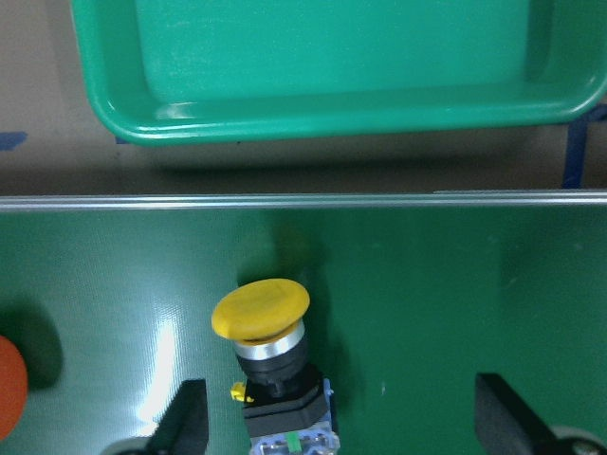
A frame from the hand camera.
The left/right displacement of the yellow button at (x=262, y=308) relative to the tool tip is 2.8 centimetres left.
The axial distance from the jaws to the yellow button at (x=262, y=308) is 1.3 centimetres.
